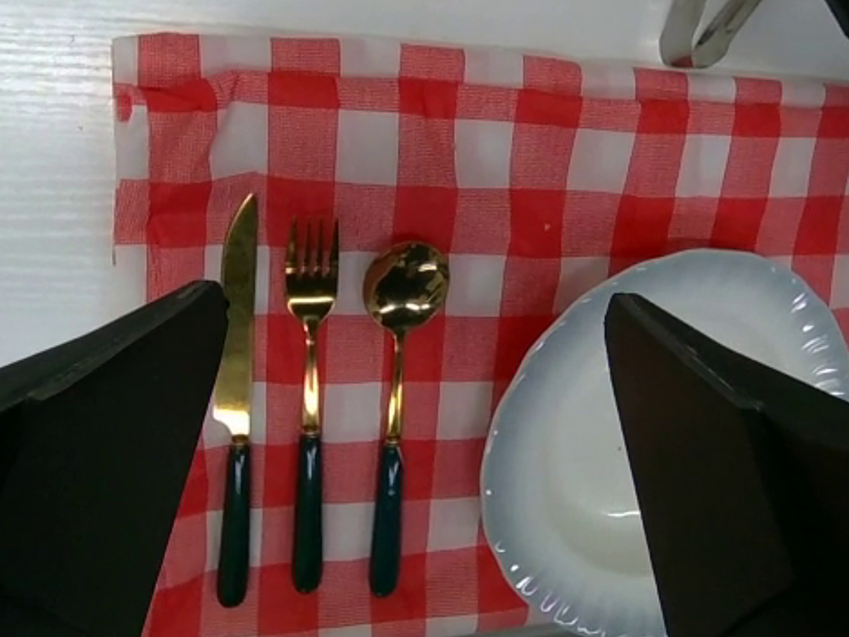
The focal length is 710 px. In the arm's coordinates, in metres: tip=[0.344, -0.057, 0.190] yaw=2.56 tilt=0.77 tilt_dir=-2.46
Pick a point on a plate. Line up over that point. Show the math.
Plate: at (558, 496)
Spot straight below the gripper: (317, 202)
Error right in the picture ≈ 0.117 m
Error up in the picture ≈ -0.153 m
Picture right, in the arm's axes = (cos(yaw), sin(yaw)) = (cos(2.56), sin(2.56)) = (-0.836, 0.549)
Picture up, in the arm's axes = (-sin(yaw), cos(yaw)) = (-0.549, -0.836)
Move = error right × picture right + error up × picture up = 0.117 × (-0.836, 0.549) + (-0.153) × (-0.549, -0.836) = (-0.014, 0.192) m
New position = tip + move = (0.344, -0.057) + (-0.014, 0.192) = (0.330, 0.135) m
Distance to move = √((-0.014)² + 0.192²) = 0.193 m
Lined up to begin with (within 0.02 m)? 0.193 ≥ 0.02, so no
